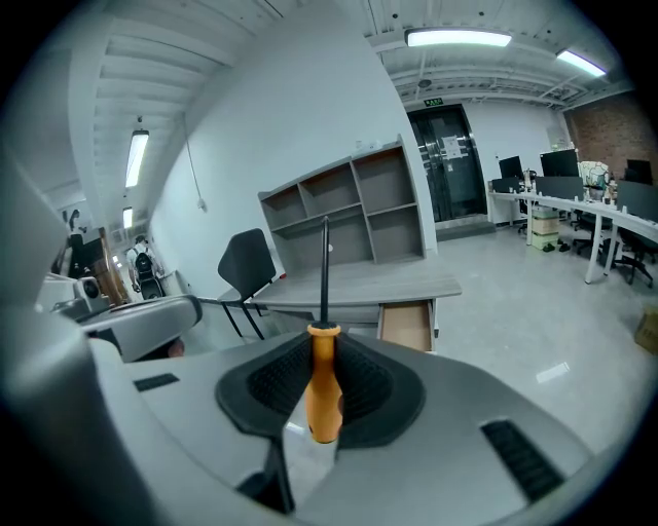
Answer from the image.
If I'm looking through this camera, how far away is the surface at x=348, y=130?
It's roughly 70.8 centimetres from the lens.
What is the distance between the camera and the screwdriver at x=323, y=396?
About 10.2 centimetres from the camera.
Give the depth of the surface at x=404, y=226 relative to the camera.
The surface at x=404, y=226 sits about 80.8 centimetres away.
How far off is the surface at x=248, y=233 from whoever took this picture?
Somewhere near 94.7 centimetres.
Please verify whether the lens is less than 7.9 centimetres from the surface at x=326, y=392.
No
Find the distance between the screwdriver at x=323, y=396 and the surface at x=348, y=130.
That's roughly 102.2 centimetres.
